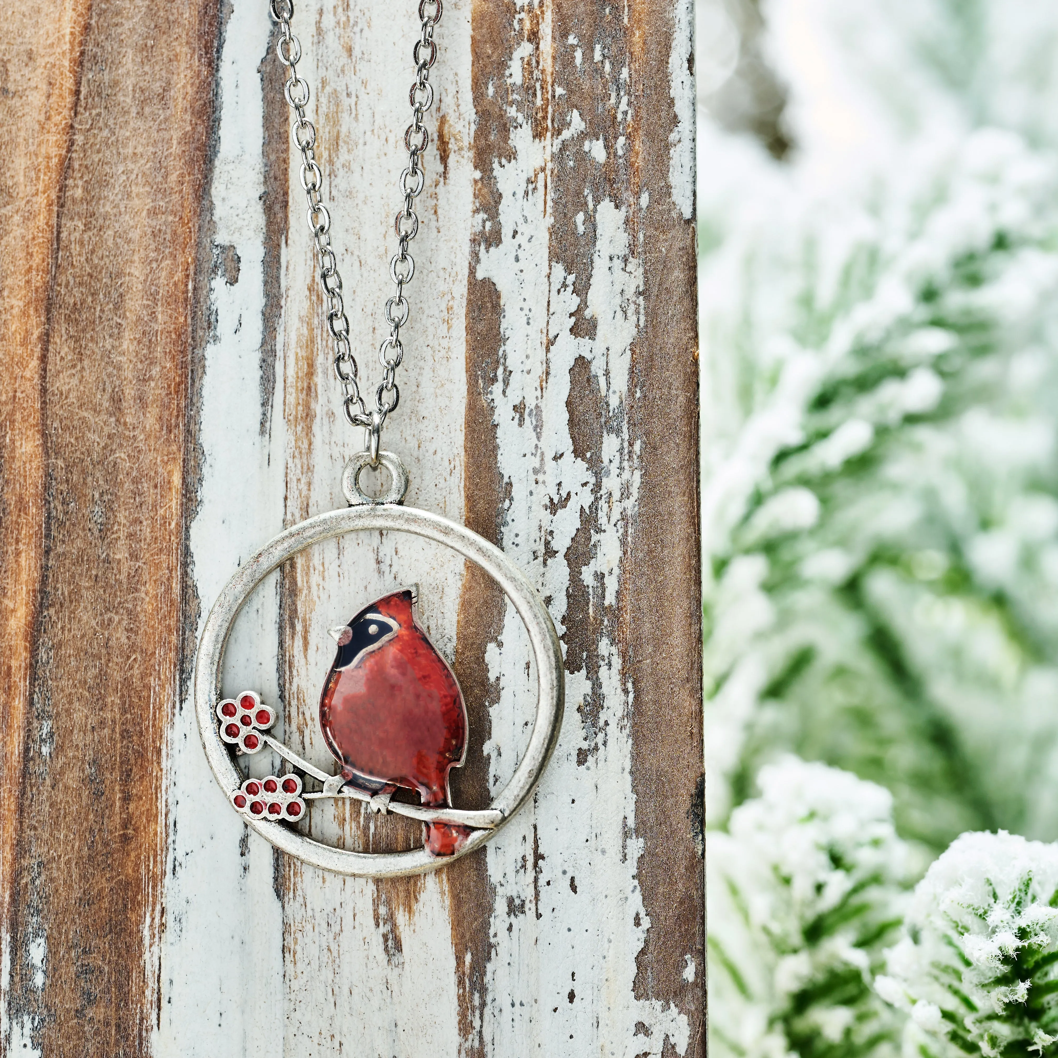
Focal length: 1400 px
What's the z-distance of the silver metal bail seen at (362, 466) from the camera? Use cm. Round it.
Roughly 12 cm.

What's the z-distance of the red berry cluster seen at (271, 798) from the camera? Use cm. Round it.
Roughly 12 cm.

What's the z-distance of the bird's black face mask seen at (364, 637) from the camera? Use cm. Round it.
Roughly 12 cm.

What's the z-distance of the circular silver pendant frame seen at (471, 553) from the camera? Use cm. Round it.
Roughly 12 cm.

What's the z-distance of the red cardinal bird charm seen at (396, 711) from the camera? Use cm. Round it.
Roughly 11 cm.

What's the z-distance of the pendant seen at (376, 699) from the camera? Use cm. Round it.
Roughly 11 cm.

